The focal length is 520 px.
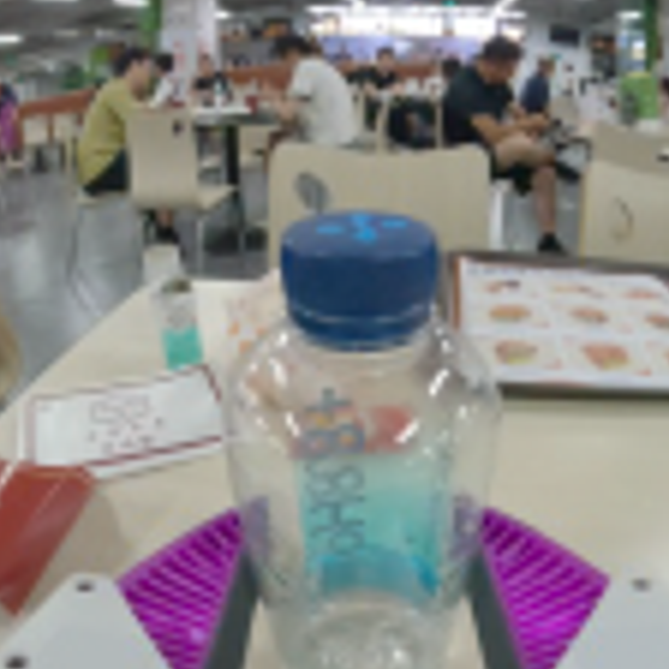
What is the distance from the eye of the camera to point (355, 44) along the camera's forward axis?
6.976 meters

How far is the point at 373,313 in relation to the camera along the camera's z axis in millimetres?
88

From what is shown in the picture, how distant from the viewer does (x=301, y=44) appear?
7.902ft

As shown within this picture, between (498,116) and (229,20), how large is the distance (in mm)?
6270

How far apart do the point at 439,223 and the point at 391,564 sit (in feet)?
2.376

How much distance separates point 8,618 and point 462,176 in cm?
77.3

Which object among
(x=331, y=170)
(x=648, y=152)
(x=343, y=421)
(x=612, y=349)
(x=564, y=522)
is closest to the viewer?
(x=343, y=421)

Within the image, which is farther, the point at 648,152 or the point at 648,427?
the point at 648,152

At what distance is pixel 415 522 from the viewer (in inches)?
3.72

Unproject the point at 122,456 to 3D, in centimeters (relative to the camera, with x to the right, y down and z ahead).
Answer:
(-14.8, 8.6, 33.6)

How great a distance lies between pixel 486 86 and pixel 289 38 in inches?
41.53

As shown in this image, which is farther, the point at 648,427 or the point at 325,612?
the point at 648,427

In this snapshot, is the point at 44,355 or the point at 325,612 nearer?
the point at 325,612

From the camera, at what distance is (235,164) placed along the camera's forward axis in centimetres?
281.5

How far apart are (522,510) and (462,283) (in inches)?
13.03

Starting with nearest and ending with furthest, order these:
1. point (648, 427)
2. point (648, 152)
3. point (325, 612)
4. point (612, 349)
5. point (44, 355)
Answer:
point (325, 612)
point (648, 427)
point (612, 349)
point (648, 152)
point (44, 355)

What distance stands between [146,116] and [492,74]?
5.444 ft

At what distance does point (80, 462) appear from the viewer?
1.077 feet

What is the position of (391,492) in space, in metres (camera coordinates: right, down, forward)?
(0.010, 0.028, 0.090)

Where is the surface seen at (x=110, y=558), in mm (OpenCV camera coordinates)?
(-130, 129, 261)

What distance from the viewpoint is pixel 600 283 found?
56.3 cm

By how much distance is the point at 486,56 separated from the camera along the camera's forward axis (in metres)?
2.257

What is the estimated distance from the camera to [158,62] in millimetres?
2457
